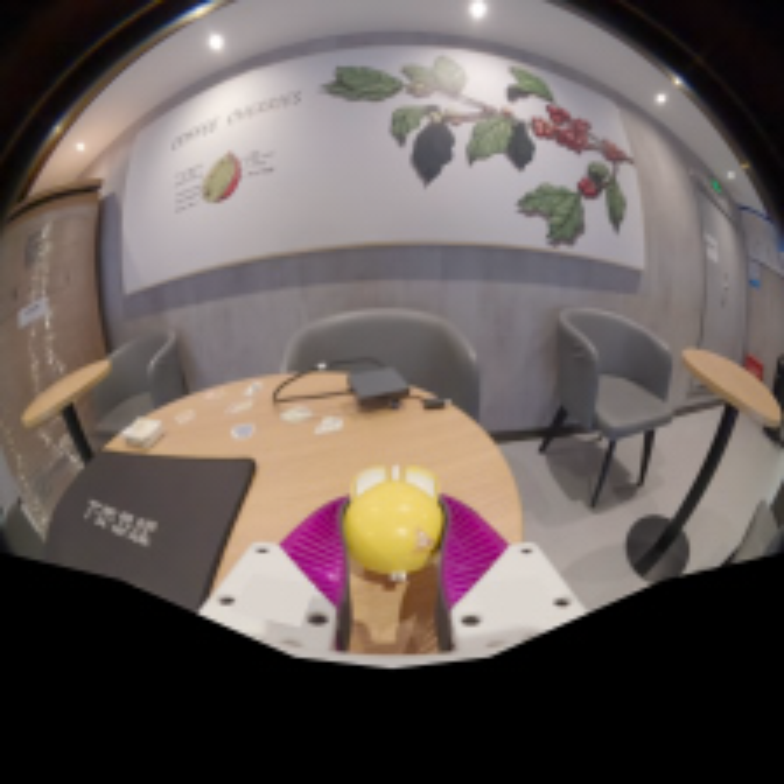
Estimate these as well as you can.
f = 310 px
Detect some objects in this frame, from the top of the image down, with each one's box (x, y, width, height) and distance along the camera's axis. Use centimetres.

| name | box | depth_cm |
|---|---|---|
| gray chair | [539, 308, 133, 200] | 139.5 |
| gray chair | [280, 308, 200, 112] | 115.0 |
| round wooden table | [144, 374, 378, 280] | 32.3 |
| white sticker | [280, 406, 35, 18] | 40.3 |
| white sticker | [315, 416, 28, 18] | 37.7 |
| small white box | [122, 416, 42, 32] | 31.7 |
| white sticker | [231, 424, 25, 17] | 36.0 |

